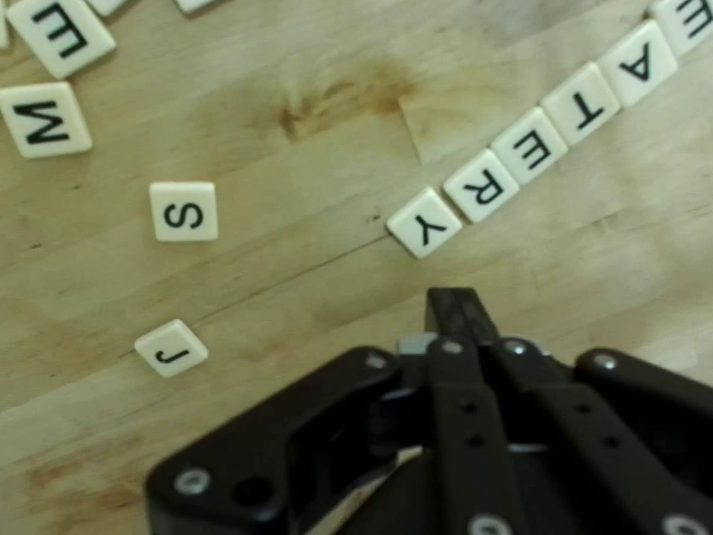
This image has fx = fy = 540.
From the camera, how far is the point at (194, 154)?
approx. 0.161m
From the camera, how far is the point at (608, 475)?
approx. 0.079m
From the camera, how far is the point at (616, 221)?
approx. 0.195m
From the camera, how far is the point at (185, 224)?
approx. 0.167m
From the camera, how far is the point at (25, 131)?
approx. 0.147m
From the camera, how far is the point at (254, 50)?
approx. 0.148m
